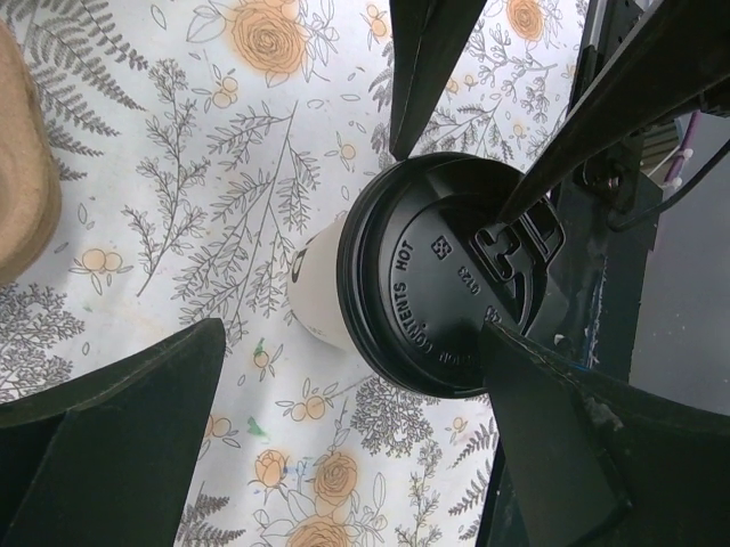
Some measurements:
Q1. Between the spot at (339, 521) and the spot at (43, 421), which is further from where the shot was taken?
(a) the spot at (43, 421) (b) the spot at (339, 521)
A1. b

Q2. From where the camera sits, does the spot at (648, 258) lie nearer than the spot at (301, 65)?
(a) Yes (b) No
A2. b

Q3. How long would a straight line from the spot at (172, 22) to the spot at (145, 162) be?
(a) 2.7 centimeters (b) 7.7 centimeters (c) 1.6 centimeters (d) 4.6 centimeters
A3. b

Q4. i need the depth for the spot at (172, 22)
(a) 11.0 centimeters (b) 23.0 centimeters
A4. b

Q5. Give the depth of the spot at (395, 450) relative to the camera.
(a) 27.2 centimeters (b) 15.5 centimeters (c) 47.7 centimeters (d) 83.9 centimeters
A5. a

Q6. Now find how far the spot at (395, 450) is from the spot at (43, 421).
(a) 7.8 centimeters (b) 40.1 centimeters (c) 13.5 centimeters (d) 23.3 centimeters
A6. d

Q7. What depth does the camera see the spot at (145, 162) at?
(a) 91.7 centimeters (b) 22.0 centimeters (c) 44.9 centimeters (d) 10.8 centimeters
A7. b

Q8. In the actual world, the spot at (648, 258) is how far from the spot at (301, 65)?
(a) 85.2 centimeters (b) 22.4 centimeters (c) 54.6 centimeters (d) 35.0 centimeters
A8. d

